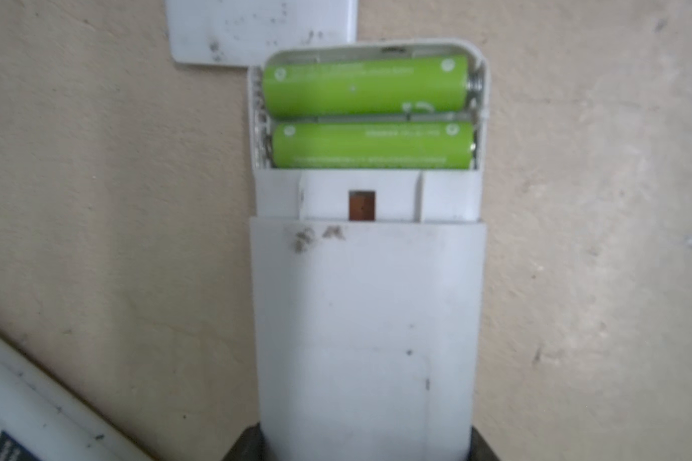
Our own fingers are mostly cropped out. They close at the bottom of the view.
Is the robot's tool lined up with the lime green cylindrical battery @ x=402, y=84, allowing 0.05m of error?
No.
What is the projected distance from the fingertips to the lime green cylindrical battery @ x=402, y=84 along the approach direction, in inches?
The lime green cylindrical battery @ x=402, y=84: 0.5in.
